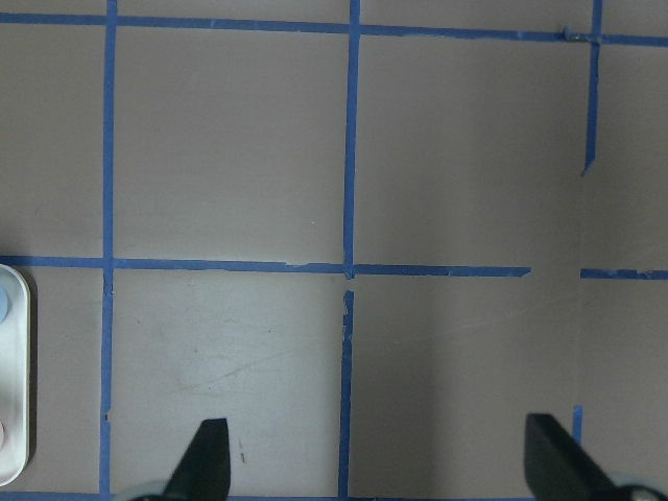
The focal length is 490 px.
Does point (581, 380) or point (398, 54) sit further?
point (581, 380)

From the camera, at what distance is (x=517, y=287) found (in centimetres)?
49.3

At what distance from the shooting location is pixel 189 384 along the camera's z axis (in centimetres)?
49.3

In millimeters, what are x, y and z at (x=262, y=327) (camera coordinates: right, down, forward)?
(-80, 78, 488)

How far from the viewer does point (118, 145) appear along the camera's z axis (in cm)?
46.4

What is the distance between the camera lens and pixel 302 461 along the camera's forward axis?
1.660 ft

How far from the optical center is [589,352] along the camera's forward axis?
50.4 centimetres

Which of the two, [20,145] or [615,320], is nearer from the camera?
[20,145]

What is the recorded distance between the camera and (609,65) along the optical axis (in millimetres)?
469

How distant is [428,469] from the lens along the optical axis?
1.679 feet

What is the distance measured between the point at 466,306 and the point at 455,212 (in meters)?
0.096

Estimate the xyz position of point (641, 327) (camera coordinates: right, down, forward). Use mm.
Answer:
(309, 80, 503)

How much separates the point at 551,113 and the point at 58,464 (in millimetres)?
606

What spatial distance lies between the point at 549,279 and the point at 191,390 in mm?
379

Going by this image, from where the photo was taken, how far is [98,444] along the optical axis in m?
0.496

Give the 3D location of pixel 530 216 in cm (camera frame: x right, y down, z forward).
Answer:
(18.7, -3.3, 48.5)

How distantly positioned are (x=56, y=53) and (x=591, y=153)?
519 millimetres

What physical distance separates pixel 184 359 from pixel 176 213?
0.146 meters

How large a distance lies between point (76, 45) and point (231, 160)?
6.91 inches

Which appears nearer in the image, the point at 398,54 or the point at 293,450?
the point at 398,54

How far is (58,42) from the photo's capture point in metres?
0.451
